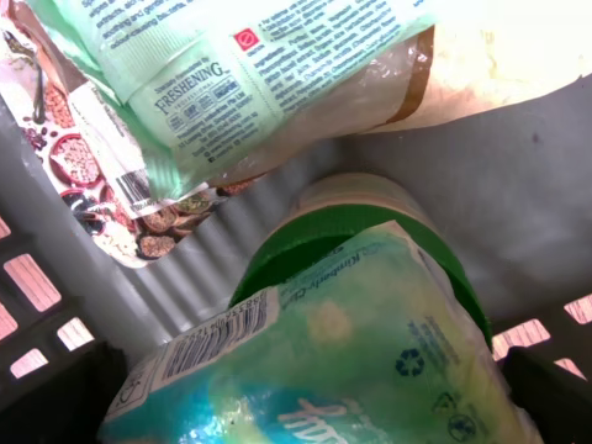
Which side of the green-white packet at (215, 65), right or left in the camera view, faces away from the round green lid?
Left.
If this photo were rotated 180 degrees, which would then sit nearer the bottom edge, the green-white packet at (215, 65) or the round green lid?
The green-white packet.
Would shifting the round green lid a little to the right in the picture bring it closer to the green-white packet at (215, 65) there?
No.
